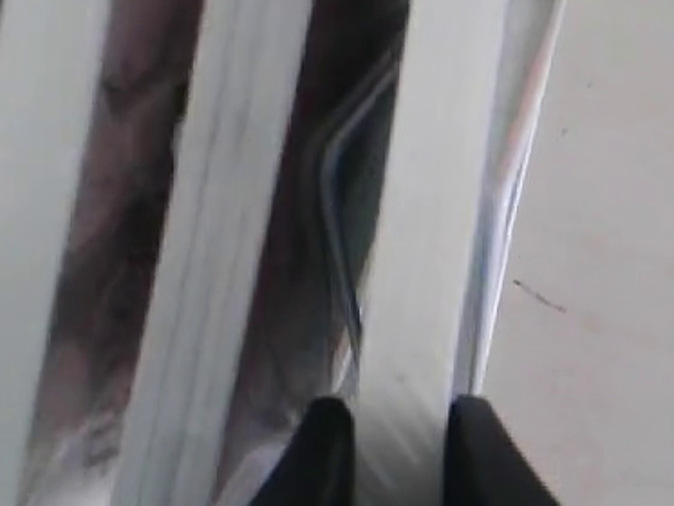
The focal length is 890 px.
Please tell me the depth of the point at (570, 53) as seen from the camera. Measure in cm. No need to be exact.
33 cm.

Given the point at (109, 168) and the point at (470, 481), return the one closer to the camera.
The point at (470, 481).

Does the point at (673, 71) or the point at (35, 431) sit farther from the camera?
The point at (673, 71).

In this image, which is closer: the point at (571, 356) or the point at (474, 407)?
The point at (474, 407).

